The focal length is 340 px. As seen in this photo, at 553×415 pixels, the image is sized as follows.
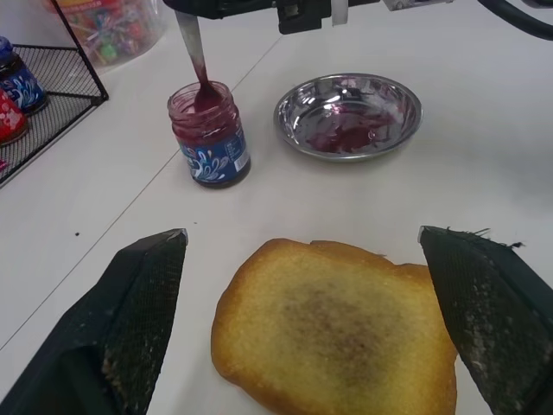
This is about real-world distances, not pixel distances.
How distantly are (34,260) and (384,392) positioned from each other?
287mm

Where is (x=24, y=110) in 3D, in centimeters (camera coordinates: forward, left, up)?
(44.6, 32.4, 13.9)

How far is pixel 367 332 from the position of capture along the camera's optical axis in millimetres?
195

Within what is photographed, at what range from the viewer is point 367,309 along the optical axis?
0.667 feet

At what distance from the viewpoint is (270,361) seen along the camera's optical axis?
194mm

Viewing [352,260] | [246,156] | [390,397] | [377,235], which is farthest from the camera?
[246,156]

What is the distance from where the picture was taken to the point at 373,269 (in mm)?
219

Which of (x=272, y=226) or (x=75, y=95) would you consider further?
(x=75, y=95)

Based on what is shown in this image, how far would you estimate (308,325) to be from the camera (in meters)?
0.204

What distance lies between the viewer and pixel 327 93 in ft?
1.208

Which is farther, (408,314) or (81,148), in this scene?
(81,148)

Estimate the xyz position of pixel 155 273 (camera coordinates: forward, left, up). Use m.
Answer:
(0.077, 0.026, -0.013)

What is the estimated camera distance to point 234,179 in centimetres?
31.0

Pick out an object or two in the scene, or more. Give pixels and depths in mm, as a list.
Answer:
- small metal dish (347, 115): 355 mm

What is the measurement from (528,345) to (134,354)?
2.83 inches

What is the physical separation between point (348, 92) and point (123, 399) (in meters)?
0.362

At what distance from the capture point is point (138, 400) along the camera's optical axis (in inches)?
2.63

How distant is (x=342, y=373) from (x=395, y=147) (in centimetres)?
18.9
